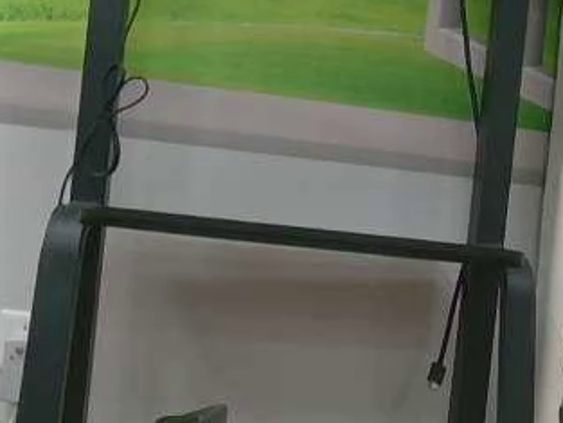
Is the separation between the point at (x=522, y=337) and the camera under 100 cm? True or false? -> True
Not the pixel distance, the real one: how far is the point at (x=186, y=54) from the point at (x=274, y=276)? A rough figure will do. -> Approximately 34 cm
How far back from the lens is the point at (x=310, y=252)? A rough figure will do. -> Approximately 104 cm
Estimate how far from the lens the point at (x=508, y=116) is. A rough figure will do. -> Approximately 95 cm
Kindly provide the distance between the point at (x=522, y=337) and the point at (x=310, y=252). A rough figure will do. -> Approximately 35 cm
